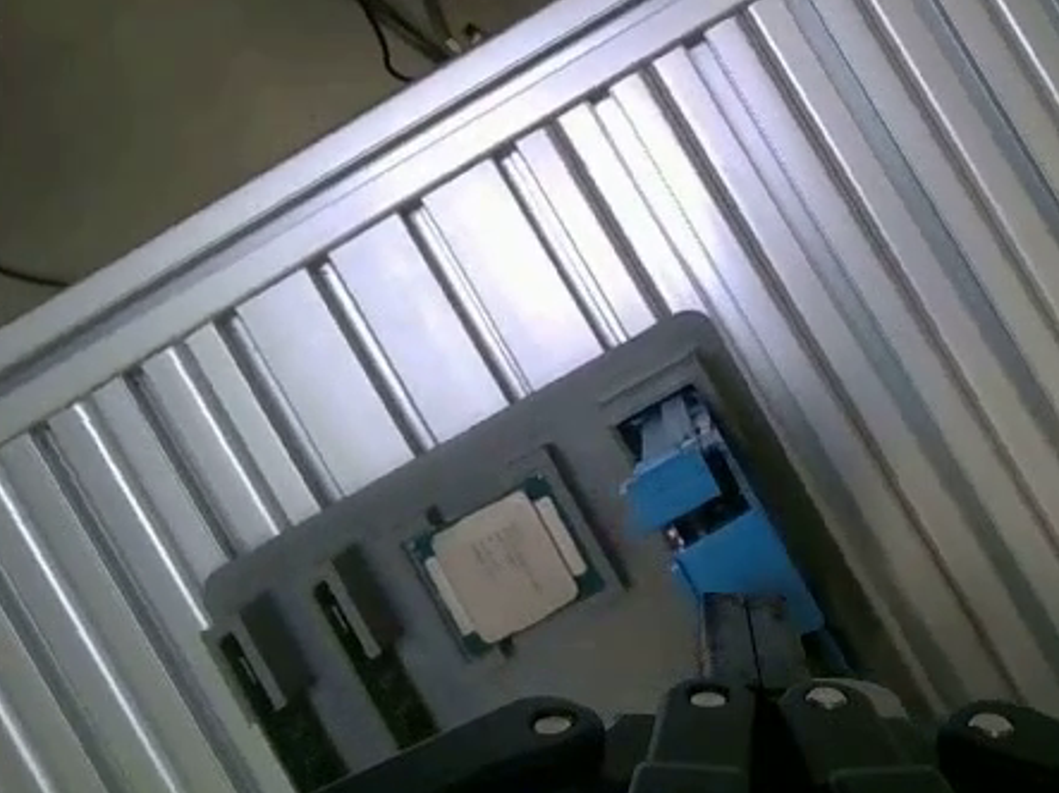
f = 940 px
Judging from the image, how far is the holder at (362, 564) from the small square silver CPU chip at (507, 564)? (Unit: millimetres) Roughly is fine. Answer: 53
Quick one: is the small square silver CPU chip at (507, 564) under 30 mm wide? Answer: No.
Figure out whether the blue caddy at (687, 490) or the small square silver CPU chip at (507, 564) is nearer the camera. Answer: blue caddy
From this vantage point, how far off is the holder at (362, 564)? (Unit: millimetres) Roughly is fine. Answer: 323
